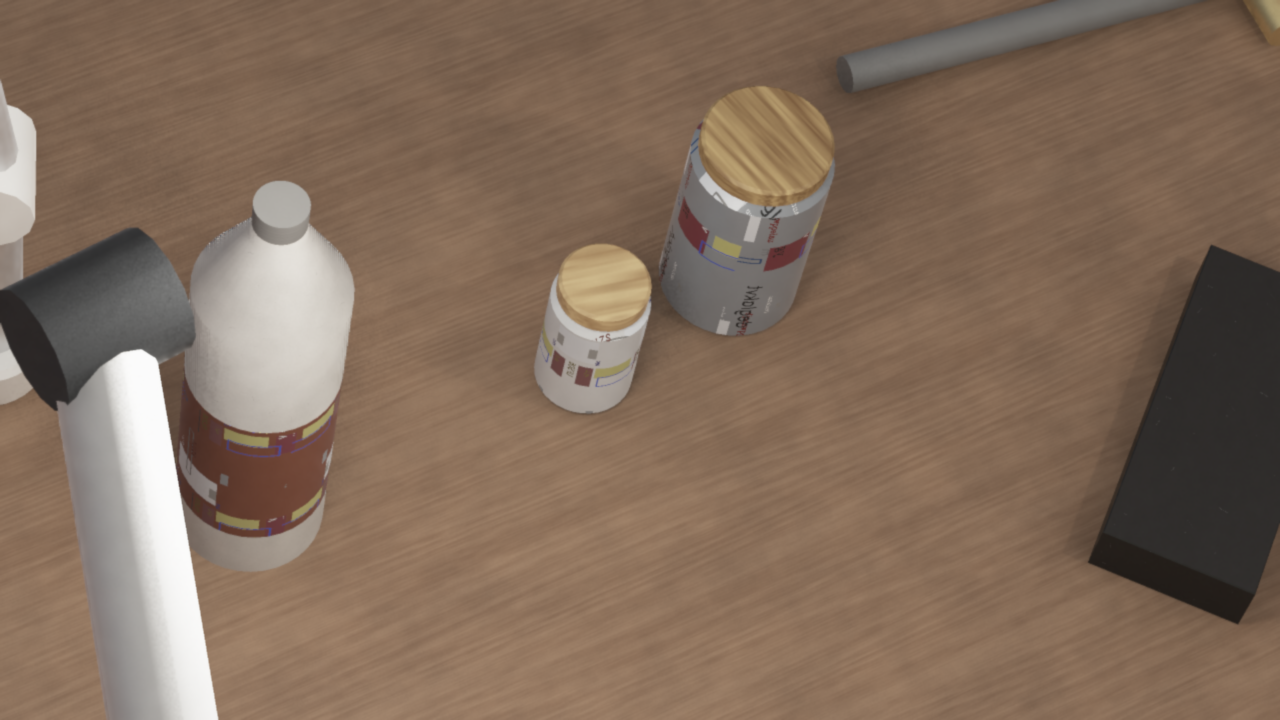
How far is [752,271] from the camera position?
224.1 centimetres

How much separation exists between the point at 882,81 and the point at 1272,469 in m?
0.368

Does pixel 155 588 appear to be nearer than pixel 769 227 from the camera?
Yes

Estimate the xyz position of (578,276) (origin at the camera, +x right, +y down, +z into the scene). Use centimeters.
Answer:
(-3.6, -4.9, 218.5)

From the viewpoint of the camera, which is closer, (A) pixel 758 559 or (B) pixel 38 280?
(B) pixel 38 280

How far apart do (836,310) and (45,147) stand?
0.503 metres

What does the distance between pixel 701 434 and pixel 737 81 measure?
273 millimetres

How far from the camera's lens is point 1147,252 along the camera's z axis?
238.8cm

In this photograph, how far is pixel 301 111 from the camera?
7.716 feet

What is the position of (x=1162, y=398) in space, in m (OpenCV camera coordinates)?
(0.320, 0.024, 2.281)

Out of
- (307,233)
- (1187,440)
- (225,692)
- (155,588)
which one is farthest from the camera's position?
(1187,440)

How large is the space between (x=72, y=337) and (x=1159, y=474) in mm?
871

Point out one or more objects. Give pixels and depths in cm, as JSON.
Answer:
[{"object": "bottle", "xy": [262, 384], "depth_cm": 199.8}, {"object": "box", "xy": [1206, 449], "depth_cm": 226.5}]

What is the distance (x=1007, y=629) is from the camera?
2221mm

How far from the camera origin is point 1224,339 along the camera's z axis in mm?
2312

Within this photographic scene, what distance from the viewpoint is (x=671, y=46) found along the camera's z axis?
2.423 metres

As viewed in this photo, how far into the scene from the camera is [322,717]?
212.4cm

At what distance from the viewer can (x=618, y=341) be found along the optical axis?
2.190 metres
